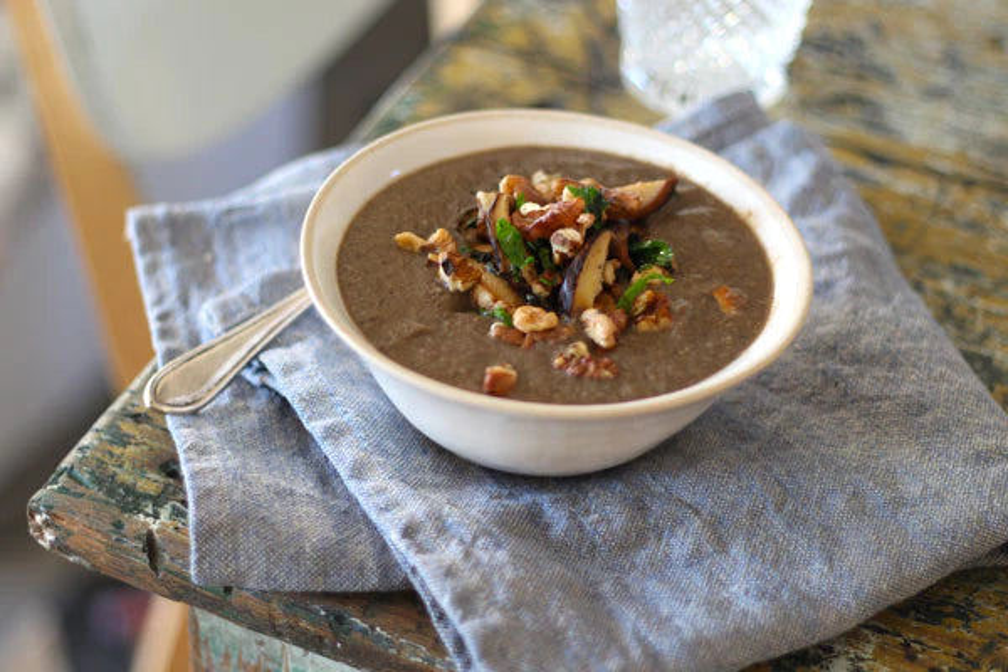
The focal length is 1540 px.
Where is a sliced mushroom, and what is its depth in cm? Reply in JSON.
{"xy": [585, 276], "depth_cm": 46.9}
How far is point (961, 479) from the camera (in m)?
0.464
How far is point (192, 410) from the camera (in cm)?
47.7
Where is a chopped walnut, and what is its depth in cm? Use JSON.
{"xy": [583, 363], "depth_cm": 44.5}
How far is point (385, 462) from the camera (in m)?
0.461
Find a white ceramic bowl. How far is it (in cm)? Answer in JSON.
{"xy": [513, 417], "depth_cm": 42.4}
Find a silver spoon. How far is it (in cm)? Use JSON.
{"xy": [219, 358], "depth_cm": 49.4}
